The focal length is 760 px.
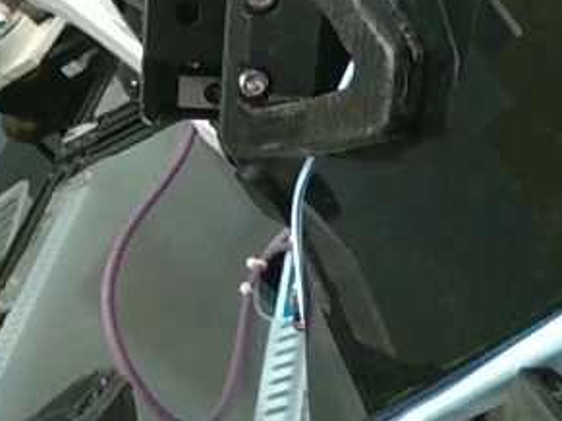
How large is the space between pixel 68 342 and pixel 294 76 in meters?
0.593

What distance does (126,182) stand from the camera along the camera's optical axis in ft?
2.827

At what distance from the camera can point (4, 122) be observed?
1.748 meters

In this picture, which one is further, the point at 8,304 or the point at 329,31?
the point at 8,304

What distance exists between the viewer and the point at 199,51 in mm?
196

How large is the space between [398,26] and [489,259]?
4.7 centimetres

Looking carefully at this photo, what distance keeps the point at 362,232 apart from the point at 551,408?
0.074 meters

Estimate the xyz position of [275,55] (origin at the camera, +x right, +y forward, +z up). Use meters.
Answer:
(-0.001, 0.174, 0.036)

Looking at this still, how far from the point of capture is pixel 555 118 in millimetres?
84

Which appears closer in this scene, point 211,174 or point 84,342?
point 84,342

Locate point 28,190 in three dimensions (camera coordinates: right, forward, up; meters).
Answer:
(-0.445, 1.346, 0.038)

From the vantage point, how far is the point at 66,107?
4.958 feet

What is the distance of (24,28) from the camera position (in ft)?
4.576

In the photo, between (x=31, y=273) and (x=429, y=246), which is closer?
(x=429, y=246)

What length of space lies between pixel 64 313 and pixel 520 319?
0.710 meters

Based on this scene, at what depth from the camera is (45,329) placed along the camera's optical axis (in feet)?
2.479

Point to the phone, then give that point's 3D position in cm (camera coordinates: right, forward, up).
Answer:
(508, 107), at (2.9, 9.4, 1.3)

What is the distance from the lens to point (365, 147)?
0.481ft
